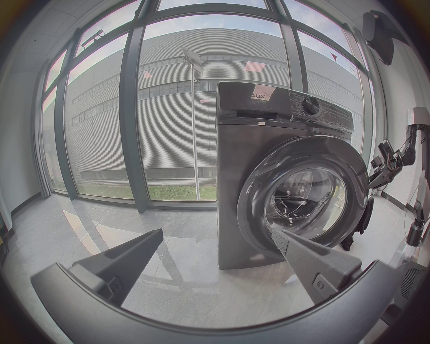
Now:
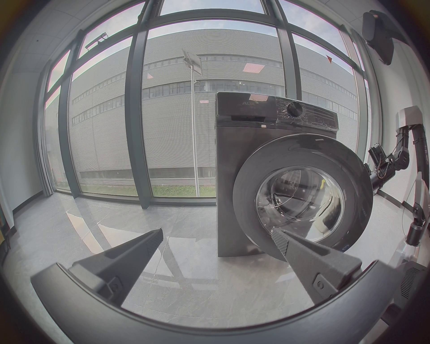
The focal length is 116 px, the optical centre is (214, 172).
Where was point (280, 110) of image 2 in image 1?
[295, 106]
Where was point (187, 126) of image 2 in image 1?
[187, 125]
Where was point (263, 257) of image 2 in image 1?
[267, 269]
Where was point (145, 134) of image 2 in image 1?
[143, 133]
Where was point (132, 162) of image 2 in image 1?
[127, 164]
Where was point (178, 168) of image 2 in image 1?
[177, 170]
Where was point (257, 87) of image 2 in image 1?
[261, 83]
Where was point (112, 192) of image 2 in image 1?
[109, 194]
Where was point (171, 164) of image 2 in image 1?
[169, 166]
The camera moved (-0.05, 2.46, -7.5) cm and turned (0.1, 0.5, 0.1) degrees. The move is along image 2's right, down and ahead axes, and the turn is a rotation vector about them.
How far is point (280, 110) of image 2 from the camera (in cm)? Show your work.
Match in image 1: (295, 106)
Lens distortion: too large to triangulate
Estimated depth ≈ 34.7 cm
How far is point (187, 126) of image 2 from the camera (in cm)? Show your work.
Match in image 1: (187, 125)
Lens distortion: small
Without the rotation = (187, 125) rotated by (-0.1, -0.5, -0.1) degrees = (186, 125)
Parallax in x = 186 − 187 = -1 px, too small to triangulate
Estimated depth ≈ 97.8 cm
